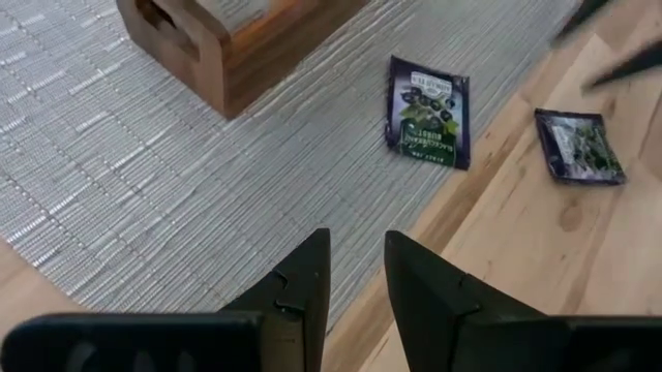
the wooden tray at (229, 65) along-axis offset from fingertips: 7.1 centimetres
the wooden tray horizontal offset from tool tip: left by 6.0 centimetres
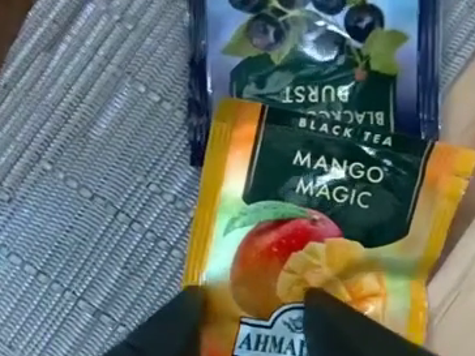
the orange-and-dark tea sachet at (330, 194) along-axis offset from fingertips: 0.5 centimetres
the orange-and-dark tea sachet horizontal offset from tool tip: right by 1.7 centimetres
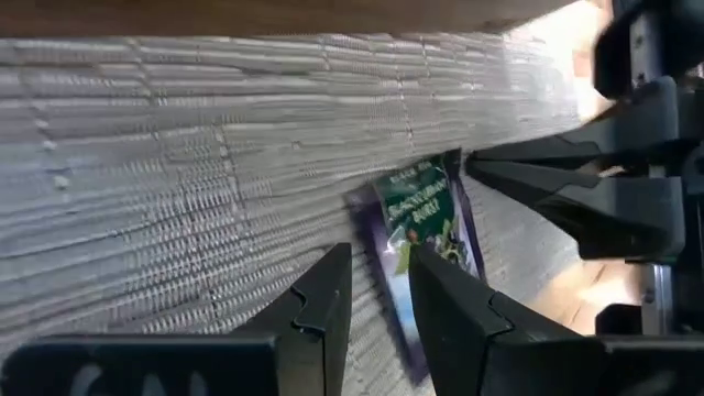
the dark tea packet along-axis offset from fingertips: 2.2 centimetres
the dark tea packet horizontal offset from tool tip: right by 1.0 centimetres
